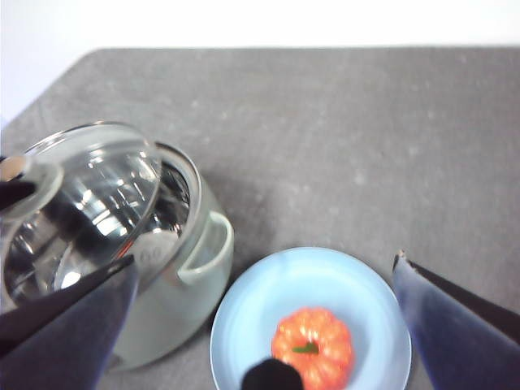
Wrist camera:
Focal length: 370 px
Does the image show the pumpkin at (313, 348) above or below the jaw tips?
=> below
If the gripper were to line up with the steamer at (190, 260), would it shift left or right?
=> left
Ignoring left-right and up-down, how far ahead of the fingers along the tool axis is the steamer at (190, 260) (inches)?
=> 7.1 in
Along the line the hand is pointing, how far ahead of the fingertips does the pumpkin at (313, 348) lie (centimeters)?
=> 14.0 cm
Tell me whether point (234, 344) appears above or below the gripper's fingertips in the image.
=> below
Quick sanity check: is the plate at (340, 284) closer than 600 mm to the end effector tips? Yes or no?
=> yes
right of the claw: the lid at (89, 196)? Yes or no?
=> no
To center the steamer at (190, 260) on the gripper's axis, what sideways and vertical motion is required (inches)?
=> 2.8 in to the left, 4.3 in down
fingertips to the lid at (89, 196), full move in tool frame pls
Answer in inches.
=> 8.6 in to the left, 3.8 in down, 12.3 in forward
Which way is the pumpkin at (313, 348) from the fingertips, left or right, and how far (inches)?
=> 1.7 in to the right
